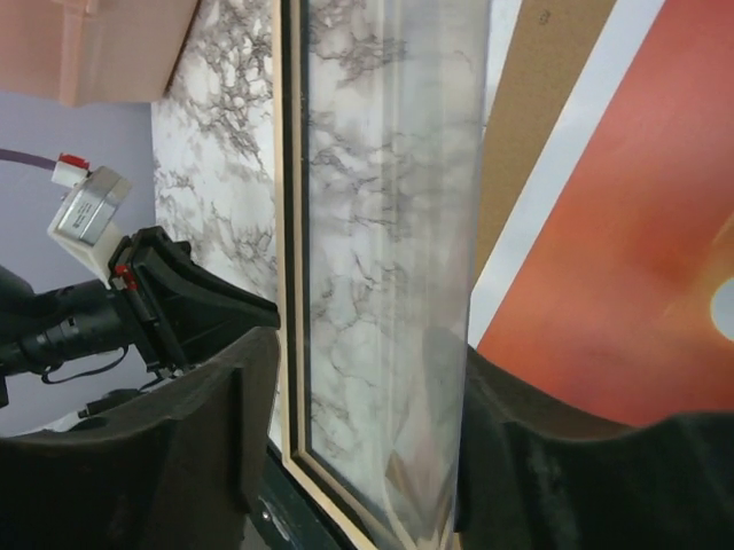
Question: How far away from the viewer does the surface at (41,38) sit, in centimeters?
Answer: About 44.9 cm from the camera.

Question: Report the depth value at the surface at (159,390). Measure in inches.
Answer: Maybe 3.7 in.

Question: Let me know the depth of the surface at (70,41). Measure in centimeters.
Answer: The depth is 45.2 cm.

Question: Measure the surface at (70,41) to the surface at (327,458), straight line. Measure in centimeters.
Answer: I'd say 48.3 cm.

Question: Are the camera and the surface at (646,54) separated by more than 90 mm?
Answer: Yes.

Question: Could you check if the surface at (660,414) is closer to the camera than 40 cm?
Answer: Yes.

